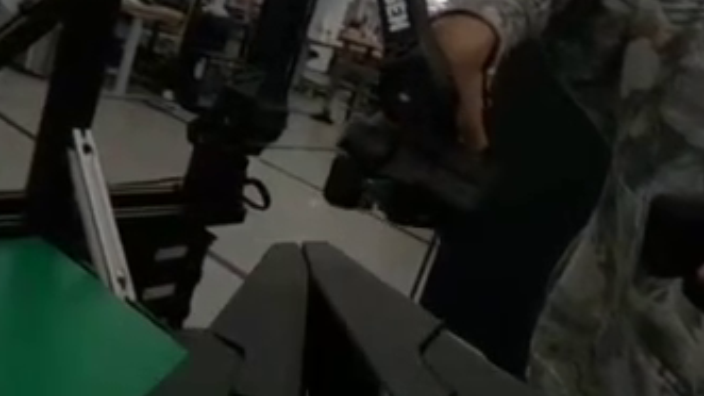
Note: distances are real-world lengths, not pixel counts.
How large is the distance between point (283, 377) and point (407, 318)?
20 millimetres

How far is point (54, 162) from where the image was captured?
571 millimetres

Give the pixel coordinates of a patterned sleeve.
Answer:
[611,88]

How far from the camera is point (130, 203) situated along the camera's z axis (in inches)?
28.12

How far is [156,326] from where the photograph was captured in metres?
0.518

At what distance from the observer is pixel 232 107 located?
0.765m

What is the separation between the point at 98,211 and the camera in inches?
22.34

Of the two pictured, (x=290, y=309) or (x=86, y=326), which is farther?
(x=86, y=326)

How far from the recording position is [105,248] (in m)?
0.560

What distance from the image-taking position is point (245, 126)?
77.1 centimetres

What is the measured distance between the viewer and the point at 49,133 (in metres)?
0.565

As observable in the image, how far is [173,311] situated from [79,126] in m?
0.280

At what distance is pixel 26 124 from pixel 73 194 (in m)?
3.752

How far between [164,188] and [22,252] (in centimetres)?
25.3

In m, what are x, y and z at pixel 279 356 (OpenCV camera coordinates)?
(-0.007, 0.016, 0.070)

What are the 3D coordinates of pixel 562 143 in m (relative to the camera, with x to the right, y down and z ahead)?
(0.583, -0.158, 2.074)
